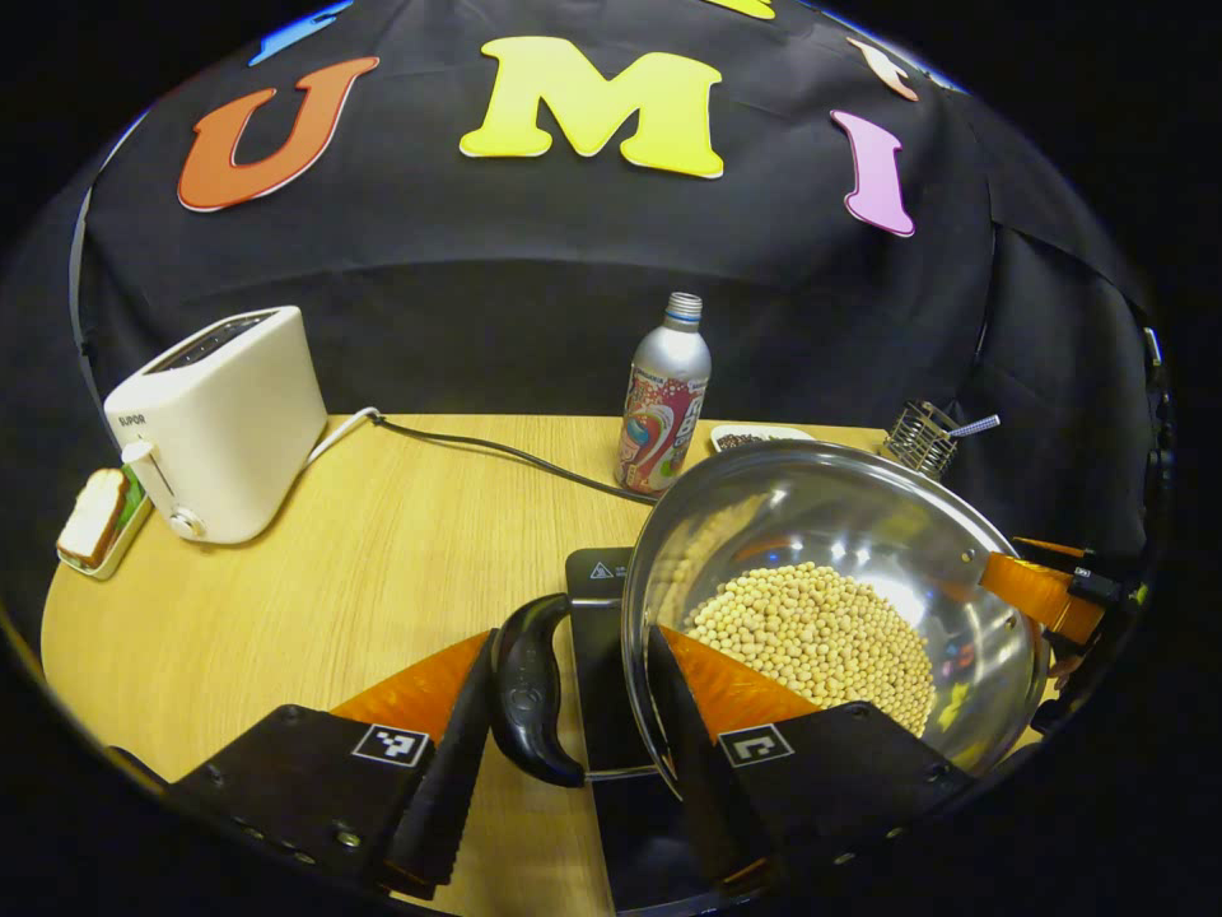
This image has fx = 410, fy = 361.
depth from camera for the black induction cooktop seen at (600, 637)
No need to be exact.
17 centimetres
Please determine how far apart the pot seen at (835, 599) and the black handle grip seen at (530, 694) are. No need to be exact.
18 centimetres
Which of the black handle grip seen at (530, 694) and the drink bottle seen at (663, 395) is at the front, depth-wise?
the black handle grip
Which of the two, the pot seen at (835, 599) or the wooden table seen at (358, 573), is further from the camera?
the wooden table
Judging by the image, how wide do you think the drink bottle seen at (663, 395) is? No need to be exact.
6 centimetres
